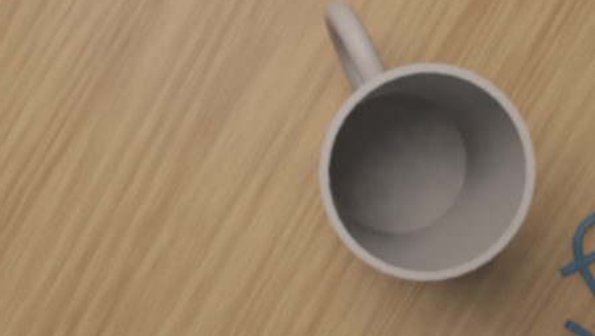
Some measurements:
Can you tell if the mug at (421,162) is more than 30 centimetres away from the camera? Write 1 for yes and 0 for no. Answer: 1
Need depth of the spot at pixel (188,155) from the camera. No need to be exact. Answer: 36 centimetres
More than 74 centimetres between the camera and the spot at pixel (314,111)? Write 1 for yes and 0 for no. Answer: 0
What distance is the spot at pixel (442,175) from the camera at? No need to be exact. Answer: 35 centimetres
Find the distance between the spot at pixel (179,130) and the camera. No need to be exact. Answer: 36 centimetres
How far is the spot at pixel (540,274) away from the mug at (421,162)? No need to be exact. Answer: 9 centimetres
